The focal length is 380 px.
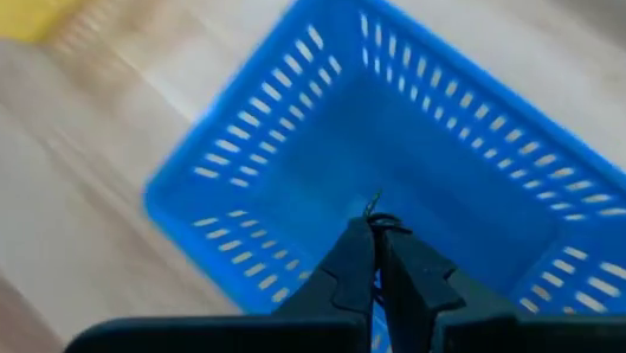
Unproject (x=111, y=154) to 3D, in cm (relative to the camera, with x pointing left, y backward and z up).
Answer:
(11.0, -22.1, 1.2)

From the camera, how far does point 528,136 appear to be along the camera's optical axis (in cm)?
12.9

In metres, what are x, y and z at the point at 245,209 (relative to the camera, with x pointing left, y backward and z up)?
(0.032, -0.191, -0.016)

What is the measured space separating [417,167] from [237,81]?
0.295 feet

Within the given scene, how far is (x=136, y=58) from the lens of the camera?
22.2cm

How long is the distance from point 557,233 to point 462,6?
0.115 meters

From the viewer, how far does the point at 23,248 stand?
0.230 metres

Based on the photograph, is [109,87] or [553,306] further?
[109,87]

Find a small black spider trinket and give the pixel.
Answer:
[375, 216]

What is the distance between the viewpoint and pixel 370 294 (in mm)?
66

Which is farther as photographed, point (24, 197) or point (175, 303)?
point (24, 197)

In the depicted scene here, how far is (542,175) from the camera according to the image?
0.143m

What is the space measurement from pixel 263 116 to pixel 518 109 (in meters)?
0.099

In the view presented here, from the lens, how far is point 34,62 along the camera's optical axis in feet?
0.781

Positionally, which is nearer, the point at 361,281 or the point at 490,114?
the point at 361,281

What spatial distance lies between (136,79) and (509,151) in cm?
19.6

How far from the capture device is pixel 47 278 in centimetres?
22.5

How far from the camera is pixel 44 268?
22.6cm
